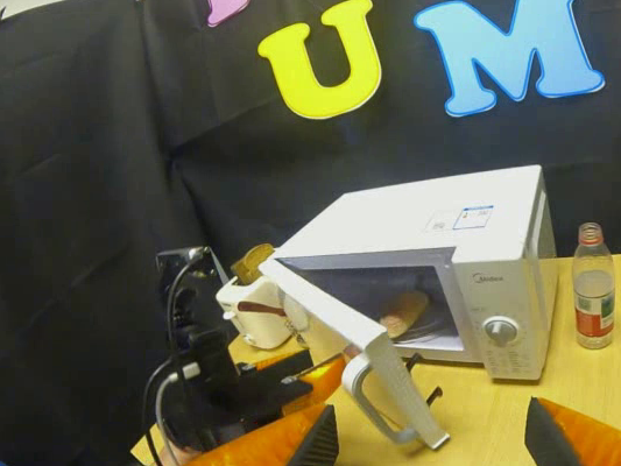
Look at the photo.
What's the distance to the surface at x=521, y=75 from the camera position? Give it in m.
0.601
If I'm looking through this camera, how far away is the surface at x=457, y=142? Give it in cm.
74.8
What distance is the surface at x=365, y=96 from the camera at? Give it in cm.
81.6
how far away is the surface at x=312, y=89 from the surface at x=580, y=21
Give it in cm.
63.6
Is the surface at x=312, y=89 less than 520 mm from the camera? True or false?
false
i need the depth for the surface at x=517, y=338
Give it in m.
0.371
